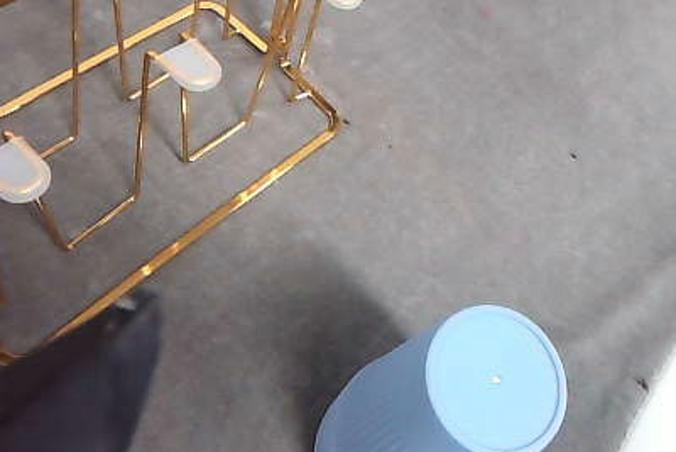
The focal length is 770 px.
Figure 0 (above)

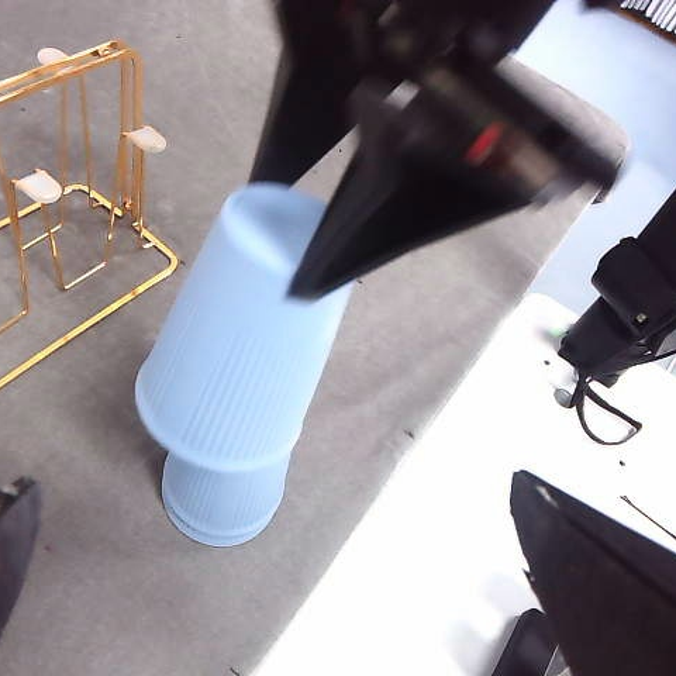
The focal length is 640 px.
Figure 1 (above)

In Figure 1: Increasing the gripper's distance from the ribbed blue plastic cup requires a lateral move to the right.
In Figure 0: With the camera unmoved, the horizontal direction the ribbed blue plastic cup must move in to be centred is left.
